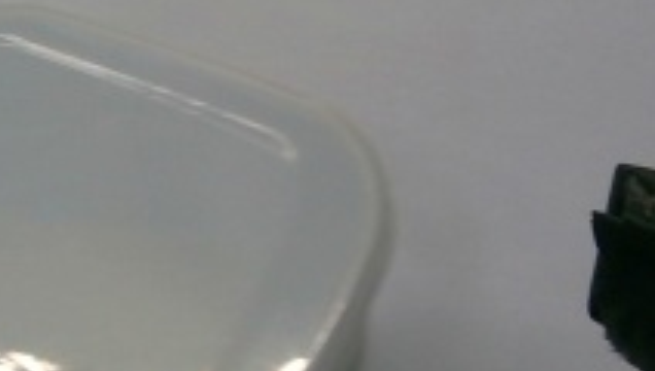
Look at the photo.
Input: Depth reading at the surface at [375, 239]? No need to be exact.
Output: Somewhere near 19 cm.
Input: Out of the plastic container located at [20, 273] and the surface at [341, 66], which is closer in?
Output: That would be the plastic container located at [20, 273].
